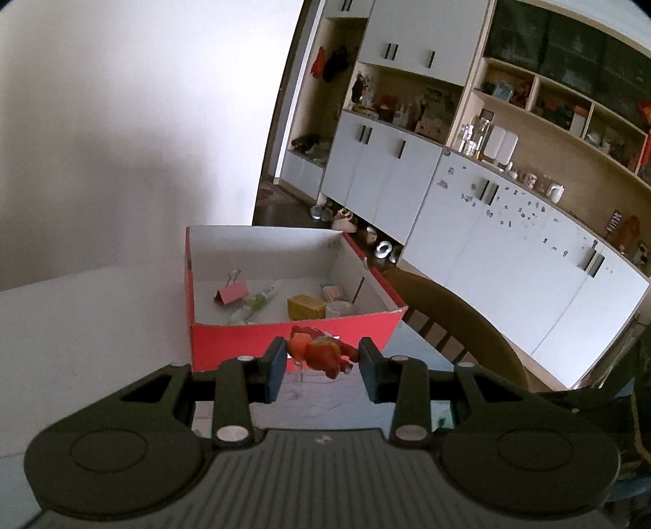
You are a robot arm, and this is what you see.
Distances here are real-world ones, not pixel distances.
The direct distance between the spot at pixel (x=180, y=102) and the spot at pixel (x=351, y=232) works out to 184.4 centimeters.
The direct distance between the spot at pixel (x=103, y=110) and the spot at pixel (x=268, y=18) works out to 68.2 centimeters.
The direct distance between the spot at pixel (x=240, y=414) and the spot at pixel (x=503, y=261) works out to 192.3 centimeters.
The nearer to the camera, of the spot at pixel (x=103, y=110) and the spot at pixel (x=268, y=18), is the spot at pixel (x=103, y=110).
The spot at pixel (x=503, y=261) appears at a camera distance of 162.2 centimeters.
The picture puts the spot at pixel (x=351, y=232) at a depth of 253.0 centimeters.
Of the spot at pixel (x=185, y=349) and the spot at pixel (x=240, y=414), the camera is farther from the spot at pixel (x=185, y=349).
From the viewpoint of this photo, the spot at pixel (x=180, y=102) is 86.2 centimeters away.
